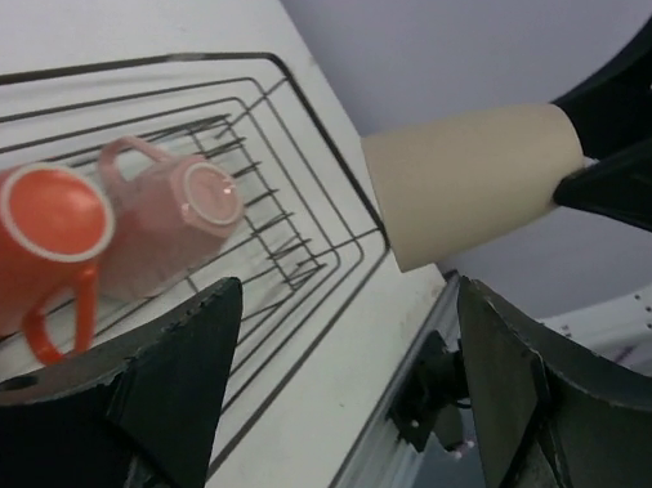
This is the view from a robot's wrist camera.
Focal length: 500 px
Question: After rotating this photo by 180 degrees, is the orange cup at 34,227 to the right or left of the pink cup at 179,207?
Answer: right

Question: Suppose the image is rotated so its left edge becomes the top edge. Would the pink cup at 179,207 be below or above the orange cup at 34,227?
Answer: below

